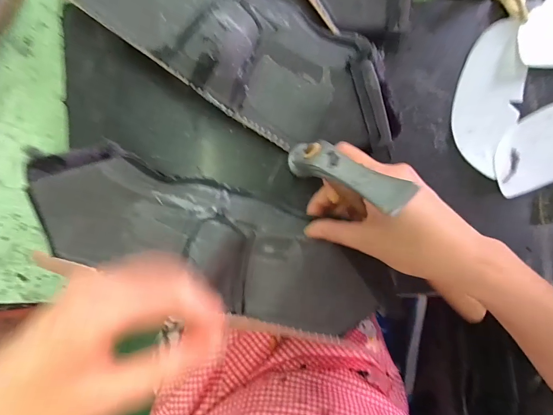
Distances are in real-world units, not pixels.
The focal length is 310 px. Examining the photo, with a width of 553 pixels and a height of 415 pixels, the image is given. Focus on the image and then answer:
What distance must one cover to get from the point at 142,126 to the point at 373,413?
0.409m

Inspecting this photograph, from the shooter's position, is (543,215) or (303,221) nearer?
(303,221)

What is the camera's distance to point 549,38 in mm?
329

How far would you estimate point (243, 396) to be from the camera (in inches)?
14.07

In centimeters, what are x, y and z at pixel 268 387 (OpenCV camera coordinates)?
(-1.0, 21.1, 35.9)

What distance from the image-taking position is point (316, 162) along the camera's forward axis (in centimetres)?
21.5

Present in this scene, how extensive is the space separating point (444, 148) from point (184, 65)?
0.259 m

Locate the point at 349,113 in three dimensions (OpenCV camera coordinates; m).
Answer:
(0.066, -0.085, 0.283)

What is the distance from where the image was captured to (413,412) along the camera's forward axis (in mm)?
441

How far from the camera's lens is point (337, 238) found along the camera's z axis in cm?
24.6

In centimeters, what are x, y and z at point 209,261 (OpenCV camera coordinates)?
(-5.8, 4.7, 26.9)

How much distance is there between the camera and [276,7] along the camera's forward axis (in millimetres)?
271

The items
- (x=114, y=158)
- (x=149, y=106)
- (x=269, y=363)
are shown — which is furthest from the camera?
(x=269, y=363)

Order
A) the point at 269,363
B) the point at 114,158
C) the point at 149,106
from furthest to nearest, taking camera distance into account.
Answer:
the point at 269,363 > the point at 149,106 > the point at 114,158

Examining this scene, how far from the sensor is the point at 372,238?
223 millimetres

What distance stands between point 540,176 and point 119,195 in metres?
0.410

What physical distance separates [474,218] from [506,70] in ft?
0.522

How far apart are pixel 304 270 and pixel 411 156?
162mm

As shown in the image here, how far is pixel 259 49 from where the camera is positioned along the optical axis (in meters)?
0.270

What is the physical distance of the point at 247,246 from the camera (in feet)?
0.900

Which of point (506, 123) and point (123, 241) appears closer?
point (123, 241)

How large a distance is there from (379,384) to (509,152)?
1.066 feet

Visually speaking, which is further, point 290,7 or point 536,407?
point 536,407
